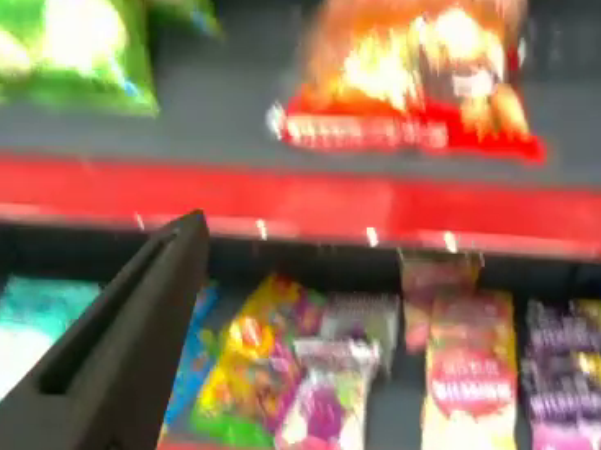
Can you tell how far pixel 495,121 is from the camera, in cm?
34.2 centimeters.
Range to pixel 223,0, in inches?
23.3 inches.
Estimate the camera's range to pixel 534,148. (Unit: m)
0.342 meters.
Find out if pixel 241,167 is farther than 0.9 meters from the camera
Nope.
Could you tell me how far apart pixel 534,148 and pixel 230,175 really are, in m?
0.199 meters.
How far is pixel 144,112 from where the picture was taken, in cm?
42.9 centimeters.
